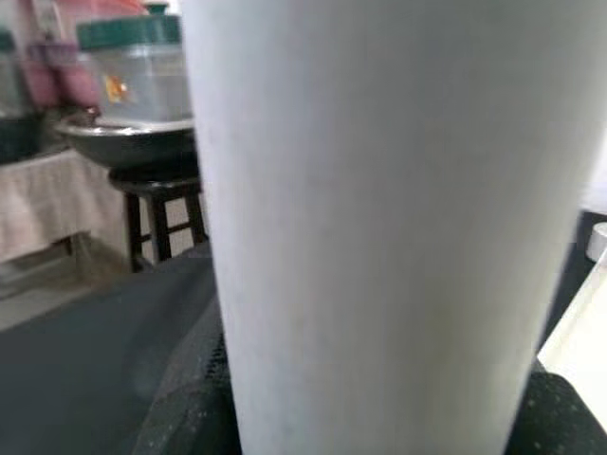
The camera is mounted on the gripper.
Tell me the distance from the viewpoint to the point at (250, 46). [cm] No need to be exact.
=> 4 cm
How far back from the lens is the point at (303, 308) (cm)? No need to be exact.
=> 5 cm
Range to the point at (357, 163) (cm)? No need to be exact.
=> 4 cm
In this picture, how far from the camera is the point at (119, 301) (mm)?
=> 376 mm
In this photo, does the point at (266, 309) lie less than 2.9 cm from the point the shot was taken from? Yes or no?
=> no
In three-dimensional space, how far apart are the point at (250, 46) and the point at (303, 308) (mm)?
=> 32 mm
